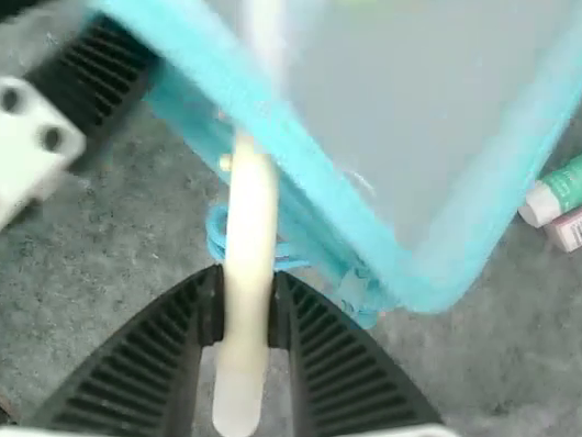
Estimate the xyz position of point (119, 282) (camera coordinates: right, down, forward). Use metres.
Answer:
(-0.089, 0.033, 0.255)

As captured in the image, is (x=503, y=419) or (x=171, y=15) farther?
(x=503, y=419)

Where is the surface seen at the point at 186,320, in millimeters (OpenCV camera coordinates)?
(-23, 22, 108)

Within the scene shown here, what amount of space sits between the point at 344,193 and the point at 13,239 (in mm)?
193

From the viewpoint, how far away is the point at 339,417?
0.086m

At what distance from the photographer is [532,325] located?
0.896 feet

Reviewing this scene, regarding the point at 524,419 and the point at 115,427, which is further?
the point at 524,419

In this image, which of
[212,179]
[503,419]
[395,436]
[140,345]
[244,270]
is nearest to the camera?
[395,436]

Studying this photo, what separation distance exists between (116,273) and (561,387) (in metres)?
0.252

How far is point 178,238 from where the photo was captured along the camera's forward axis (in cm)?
25.1

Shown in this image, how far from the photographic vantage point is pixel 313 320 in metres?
0.114

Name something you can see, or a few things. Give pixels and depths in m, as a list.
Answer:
- green-and-white tube (579, 179): 0.248 m
- cream stick (247, 228): 0.124 m

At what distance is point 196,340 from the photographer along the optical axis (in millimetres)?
106

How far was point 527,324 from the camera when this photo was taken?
0.895ft

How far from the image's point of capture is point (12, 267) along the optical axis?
0.250 m

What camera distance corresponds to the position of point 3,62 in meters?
0.225

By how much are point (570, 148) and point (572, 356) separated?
11.6cm
